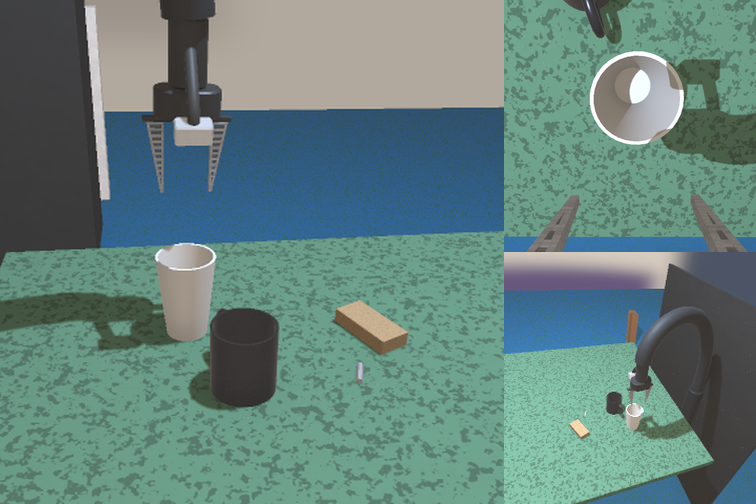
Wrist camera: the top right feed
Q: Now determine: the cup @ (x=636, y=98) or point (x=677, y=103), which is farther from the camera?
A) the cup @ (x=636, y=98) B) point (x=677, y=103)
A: A)
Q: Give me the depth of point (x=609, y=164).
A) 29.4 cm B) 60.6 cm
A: A)
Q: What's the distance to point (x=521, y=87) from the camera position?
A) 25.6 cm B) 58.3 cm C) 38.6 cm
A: A)
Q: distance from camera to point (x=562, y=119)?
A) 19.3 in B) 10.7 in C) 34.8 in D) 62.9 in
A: B)
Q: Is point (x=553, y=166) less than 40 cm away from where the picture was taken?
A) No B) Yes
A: B)
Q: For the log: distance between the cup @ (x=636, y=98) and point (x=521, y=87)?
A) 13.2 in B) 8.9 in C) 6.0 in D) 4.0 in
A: C)
